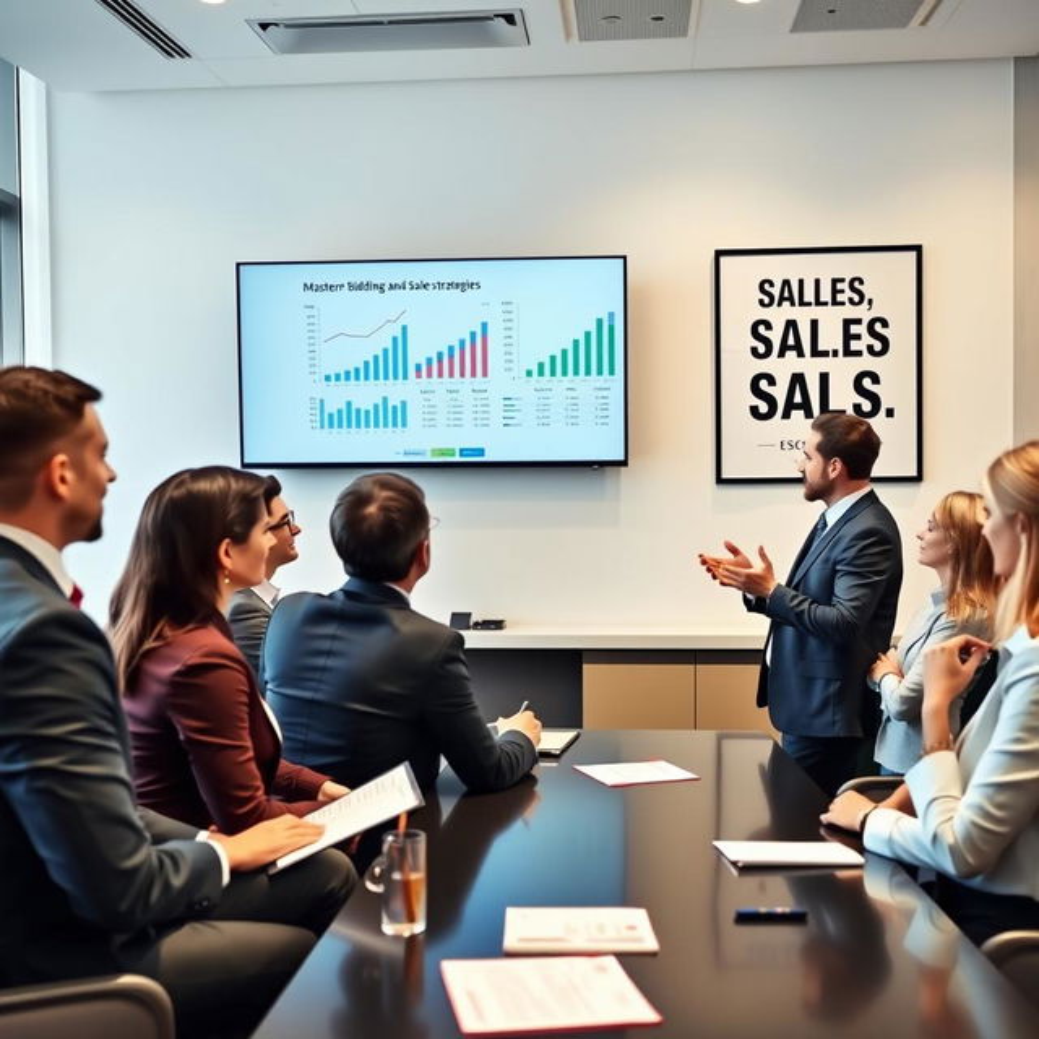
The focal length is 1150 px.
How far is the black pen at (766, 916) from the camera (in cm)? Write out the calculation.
Opposite edges: (733, 916), (807, 915)
Actual span parallel to the image plane ≈ 10.0 cm
Span in the image = √((807 - 733)² + (916 - 915)²) = 74 px
Distance from the camera = focal length · actual span / span in the image = 1150 · 10.0 / 74 = 155.4 cm
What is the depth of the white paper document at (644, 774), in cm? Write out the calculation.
Opposite edges: (574, 767), (699, 777)
Actual span parallel to the image plane ≈ 26.6 cm
Span in the image = √((699 - 574)² + (777 - 767)²) = 125 px
Distance from the camera = focal length · actual span / span in the image = 1150 · 26.6 / 125 = 244.7 cm
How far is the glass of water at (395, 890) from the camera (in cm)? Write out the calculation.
Opposite edges: (395, 830), (395, 937)
Actual span parallel to the image plane ≈ 14.2 cm
Span in the image = 937 - 830 = 107 px
Distance from the camera = focal length · actual span / span in the image = 1150 · 14.2 / 107 = 152.6 cm
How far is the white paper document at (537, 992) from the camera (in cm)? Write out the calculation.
Opposite edges: (448, 1001), (642, 994)
Actual span parallel to the image plane ≈ 22.1 cm
Span in the image = √((642 - 448)² + (1001 - 994)²) = 194 px
Distance from the camera = focal length · actual span / span in the image = 1150 · 22.1 / 194 = 131.0 cm
